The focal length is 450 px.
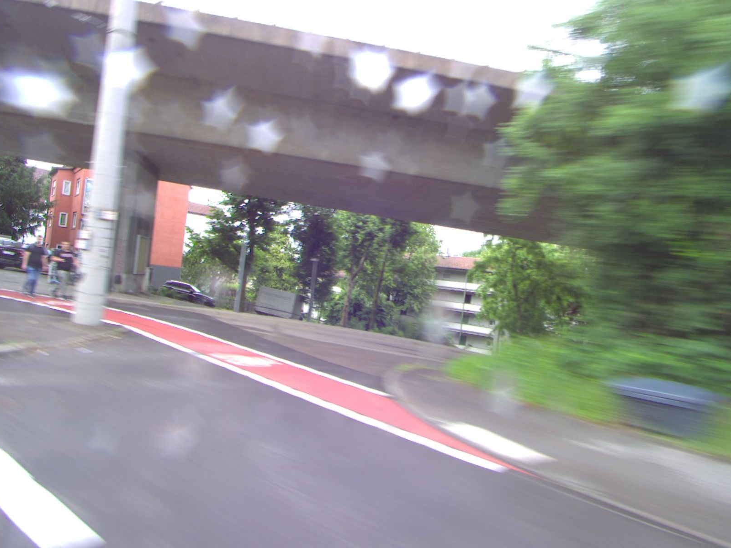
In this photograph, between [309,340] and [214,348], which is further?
[309,340]

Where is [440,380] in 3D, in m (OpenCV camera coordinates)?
(1.55, 2.15, 9.38)

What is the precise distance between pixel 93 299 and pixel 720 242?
11577 millimetres

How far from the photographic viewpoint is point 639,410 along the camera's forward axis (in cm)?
627

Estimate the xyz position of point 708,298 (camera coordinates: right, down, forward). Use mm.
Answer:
(5861, 410, 7841)

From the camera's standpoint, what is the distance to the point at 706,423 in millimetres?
5772

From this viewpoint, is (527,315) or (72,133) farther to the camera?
(527,315)

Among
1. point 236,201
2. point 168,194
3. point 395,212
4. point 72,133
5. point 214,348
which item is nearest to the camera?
point 214,348

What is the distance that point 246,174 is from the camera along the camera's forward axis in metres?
23.4

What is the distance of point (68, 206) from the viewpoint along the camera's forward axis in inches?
1590

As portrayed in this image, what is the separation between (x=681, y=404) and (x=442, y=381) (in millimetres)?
4356

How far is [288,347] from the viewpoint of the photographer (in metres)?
12.5

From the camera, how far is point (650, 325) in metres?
9.09

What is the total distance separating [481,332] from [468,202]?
36.9 m

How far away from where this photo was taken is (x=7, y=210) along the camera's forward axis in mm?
35209

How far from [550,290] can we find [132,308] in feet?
108

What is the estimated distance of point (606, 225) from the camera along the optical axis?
893cm

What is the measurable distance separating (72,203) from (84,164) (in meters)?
18.3

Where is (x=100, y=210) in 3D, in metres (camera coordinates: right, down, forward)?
(-5.68, -1.30, 9.57)

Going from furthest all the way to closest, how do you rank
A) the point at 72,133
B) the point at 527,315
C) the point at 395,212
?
the point at 527,315
the point at 395,212
the point at 72,133

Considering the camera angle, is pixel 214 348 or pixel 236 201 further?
pixel 236 201

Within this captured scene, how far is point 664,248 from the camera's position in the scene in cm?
793

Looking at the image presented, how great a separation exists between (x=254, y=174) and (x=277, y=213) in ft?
41.2
